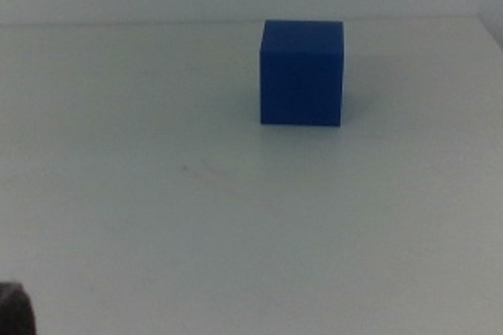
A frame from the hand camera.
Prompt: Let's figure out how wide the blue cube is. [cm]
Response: Approximately 5.0 centimetres

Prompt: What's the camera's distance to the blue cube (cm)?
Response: Approximately 46.9 centimetres

